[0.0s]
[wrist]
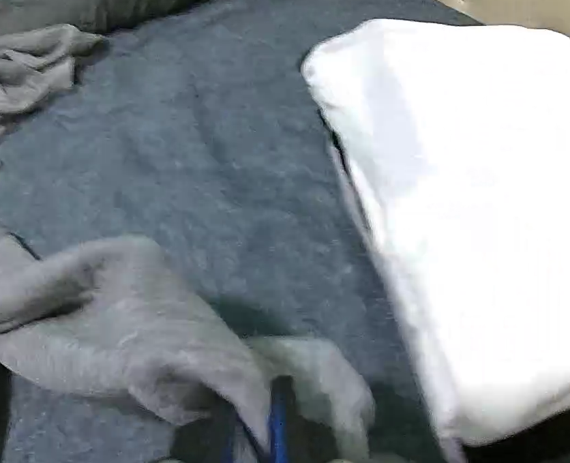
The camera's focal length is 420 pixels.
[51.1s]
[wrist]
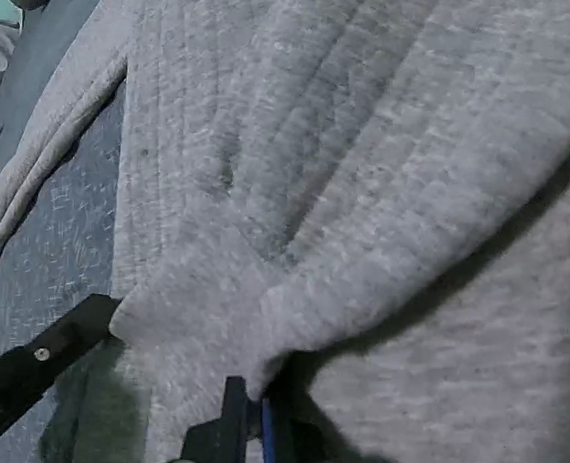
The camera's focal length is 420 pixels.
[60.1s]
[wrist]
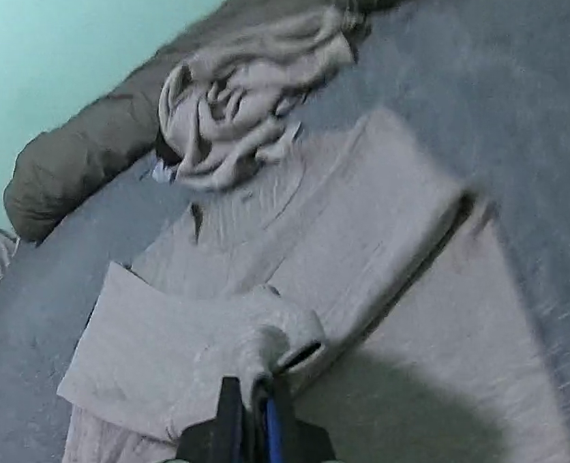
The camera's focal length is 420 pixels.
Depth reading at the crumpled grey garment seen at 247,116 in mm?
about 660 mm
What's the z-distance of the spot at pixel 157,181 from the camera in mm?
about 821 mm
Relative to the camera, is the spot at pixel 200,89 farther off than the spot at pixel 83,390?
yep
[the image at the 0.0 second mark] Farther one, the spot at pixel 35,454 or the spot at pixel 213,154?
the spot at pixel 213,154
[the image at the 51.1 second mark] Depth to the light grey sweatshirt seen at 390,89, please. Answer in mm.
about 107 mm
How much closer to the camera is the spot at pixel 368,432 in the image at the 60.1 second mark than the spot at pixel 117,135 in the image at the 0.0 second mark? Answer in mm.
263 mm
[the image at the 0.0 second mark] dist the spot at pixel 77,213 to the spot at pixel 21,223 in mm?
about 85 mm
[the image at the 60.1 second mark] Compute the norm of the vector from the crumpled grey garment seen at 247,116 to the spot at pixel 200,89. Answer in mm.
about 134 mm
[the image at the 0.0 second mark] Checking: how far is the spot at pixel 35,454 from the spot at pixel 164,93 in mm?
about 450 mm
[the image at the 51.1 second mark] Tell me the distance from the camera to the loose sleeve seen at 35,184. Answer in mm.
about 319 mm
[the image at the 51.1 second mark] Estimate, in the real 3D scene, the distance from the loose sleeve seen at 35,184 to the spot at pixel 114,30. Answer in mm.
about 150 mm
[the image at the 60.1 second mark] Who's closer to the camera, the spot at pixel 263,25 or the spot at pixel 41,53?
the spot at pixel 263,25
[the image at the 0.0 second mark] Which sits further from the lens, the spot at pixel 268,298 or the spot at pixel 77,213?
the spot at pixel 77,213
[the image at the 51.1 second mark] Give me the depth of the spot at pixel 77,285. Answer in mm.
about 225 mm
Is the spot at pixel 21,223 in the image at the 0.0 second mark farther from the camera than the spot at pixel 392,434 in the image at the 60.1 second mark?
yep
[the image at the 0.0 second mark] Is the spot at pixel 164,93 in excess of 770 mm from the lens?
nope
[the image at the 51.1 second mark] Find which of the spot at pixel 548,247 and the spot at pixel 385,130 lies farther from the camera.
the spot at pixel 385,130
